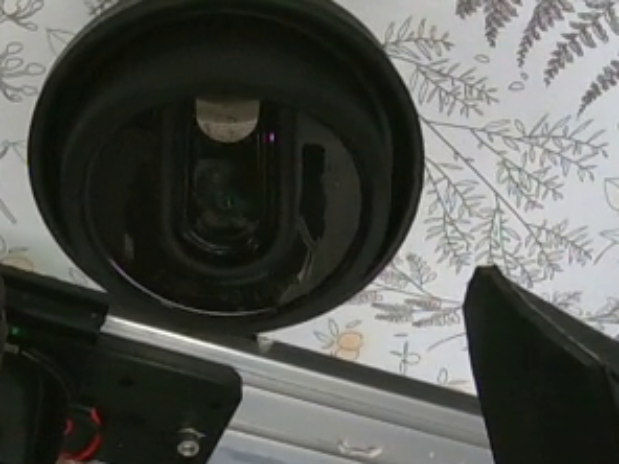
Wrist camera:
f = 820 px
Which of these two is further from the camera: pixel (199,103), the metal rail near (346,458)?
The metal rail near (346,458).

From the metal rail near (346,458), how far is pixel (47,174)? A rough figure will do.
10 inches.

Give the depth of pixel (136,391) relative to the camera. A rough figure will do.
14 inches.

